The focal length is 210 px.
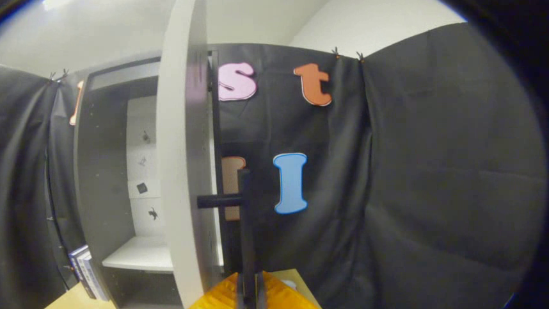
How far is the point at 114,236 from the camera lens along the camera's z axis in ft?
1.47

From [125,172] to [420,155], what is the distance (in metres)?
1.12

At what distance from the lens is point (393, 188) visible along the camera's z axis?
82.3cm

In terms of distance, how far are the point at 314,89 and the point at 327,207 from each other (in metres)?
0.62

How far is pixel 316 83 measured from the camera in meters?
0.93

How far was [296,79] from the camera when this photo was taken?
35.79 inches

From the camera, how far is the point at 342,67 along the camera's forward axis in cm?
97.3

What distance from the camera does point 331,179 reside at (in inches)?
36.09

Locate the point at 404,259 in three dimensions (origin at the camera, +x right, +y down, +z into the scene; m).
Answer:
(0.587, 0.468, 0.671)

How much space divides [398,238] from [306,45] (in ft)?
5.85

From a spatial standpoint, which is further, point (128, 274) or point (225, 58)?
point (225, 58)

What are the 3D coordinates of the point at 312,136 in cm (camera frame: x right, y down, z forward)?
(16.7, -9.5, 91.2)

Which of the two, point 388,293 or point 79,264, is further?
point 388,293

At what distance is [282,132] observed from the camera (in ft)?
2.89

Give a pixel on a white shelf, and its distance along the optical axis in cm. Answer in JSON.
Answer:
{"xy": [141, 252], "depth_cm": 44.5}

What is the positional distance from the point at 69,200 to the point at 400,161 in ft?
5.11

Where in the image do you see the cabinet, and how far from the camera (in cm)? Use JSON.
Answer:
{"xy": [102, 166], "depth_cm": 45.7}

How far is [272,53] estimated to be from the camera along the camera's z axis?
0.89 meters

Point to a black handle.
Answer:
[246,230]
